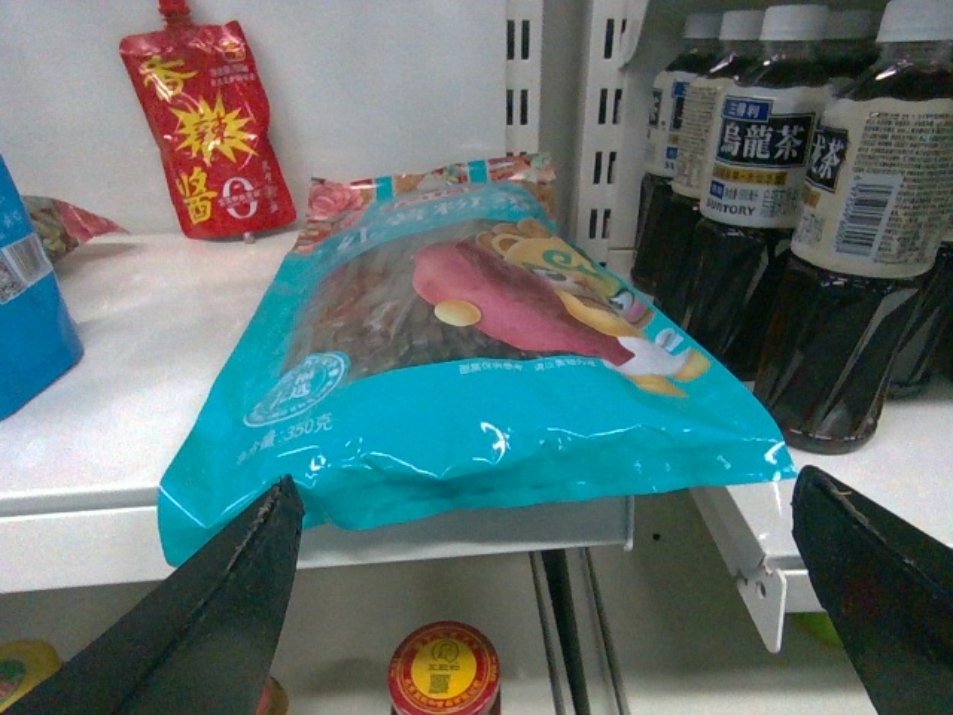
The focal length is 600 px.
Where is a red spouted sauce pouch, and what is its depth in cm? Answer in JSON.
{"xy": [201, 125], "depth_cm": 45.3}
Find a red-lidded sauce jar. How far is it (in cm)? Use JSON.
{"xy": [444, 672], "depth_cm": 37.9}
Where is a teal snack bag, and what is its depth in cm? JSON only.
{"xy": [448, 404], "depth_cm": 20.2}
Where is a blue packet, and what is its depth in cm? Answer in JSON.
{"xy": [30, 313], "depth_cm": 28.9}
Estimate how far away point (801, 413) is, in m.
0.310
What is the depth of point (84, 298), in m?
0.387
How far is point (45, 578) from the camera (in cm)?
23.6
